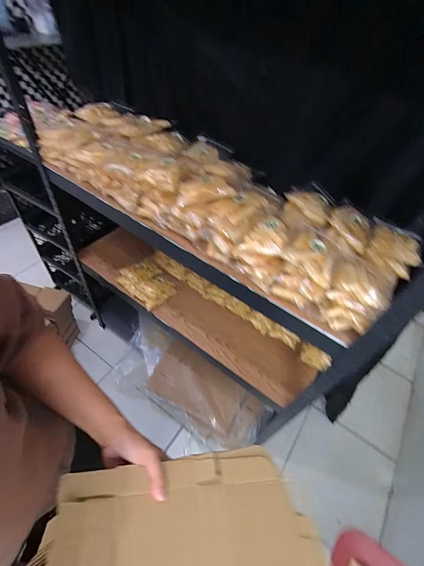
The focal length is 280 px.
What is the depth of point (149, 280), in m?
0.89
